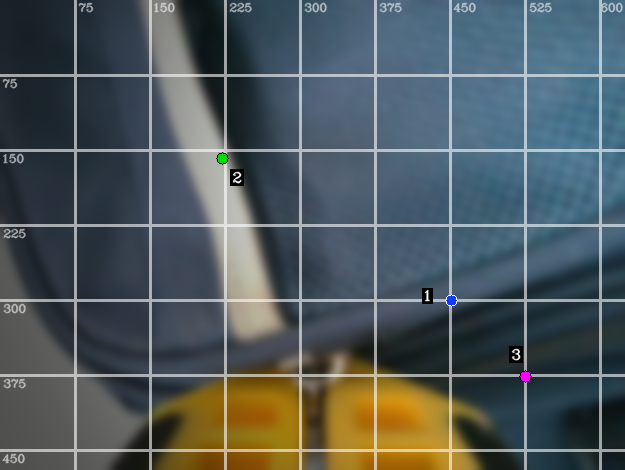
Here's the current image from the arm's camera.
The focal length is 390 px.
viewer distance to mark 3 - 96 mm
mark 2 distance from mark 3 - 92 mm
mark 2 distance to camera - 88 mm
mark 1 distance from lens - 71 mm
